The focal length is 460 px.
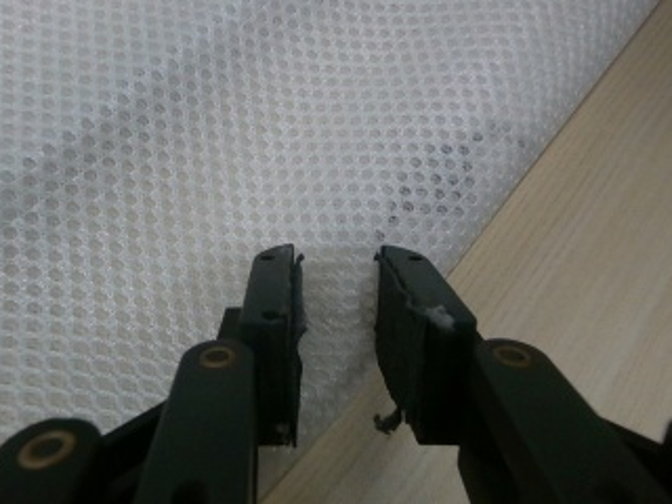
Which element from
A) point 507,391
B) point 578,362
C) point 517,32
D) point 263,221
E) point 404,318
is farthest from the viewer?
point 517,32

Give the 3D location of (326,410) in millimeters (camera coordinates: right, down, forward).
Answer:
(-2, 33, 95)

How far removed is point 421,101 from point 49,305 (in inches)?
4.13

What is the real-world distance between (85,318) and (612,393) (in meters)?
0.134

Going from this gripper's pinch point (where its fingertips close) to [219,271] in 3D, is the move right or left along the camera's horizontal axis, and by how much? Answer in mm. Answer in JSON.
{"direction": "left", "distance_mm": 27}

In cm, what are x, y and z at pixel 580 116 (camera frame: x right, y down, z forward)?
(7.8, -4.3, 15.1)

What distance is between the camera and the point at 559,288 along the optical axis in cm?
13.3

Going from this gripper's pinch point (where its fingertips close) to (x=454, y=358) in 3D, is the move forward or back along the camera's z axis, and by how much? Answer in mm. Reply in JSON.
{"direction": "back", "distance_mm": 40}

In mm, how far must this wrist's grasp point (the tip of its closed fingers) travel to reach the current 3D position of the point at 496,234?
50

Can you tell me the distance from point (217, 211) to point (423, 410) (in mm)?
65

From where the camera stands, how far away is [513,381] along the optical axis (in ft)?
0.211

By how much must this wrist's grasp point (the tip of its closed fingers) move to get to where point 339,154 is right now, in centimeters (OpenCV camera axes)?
(0.0, -3.3, 0.4)

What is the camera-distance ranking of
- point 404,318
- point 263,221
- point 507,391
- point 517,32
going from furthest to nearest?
point 517,32 > point 263,221 > point 404,318 > point 507,391

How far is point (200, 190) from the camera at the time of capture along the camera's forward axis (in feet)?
0.360

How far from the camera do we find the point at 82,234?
97 millimetres

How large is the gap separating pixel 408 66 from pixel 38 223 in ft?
0.343

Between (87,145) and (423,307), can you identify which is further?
(87,145)

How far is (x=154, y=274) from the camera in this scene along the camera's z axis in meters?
0.099

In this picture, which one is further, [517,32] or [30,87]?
[517,32]

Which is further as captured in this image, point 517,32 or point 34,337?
point 517,32

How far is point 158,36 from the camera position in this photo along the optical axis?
0.366ft

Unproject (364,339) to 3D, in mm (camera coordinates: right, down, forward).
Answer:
(6, 19, 100)

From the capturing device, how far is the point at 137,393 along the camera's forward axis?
0.296 feet

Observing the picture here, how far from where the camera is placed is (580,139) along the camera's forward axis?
14.9 cm

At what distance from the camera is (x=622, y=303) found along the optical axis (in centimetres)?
13.6

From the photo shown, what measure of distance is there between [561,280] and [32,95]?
0.145m

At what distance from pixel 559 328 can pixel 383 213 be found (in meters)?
0.062
